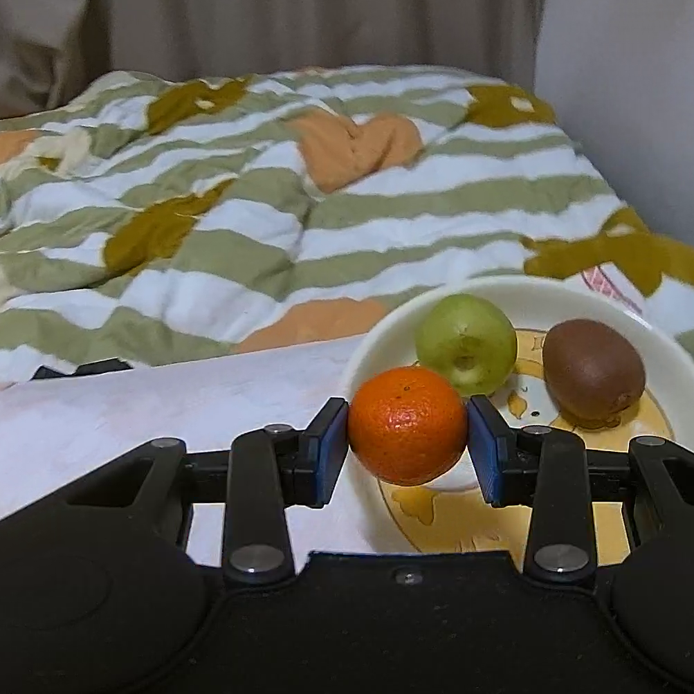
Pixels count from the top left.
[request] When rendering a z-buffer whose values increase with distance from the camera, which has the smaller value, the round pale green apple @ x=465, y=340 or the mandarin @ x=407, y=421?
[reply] the mandarin
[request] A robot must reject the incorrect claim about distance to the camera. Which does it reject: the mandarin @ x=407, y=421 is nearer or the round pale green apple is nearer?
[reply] the round pale green apple is nearer
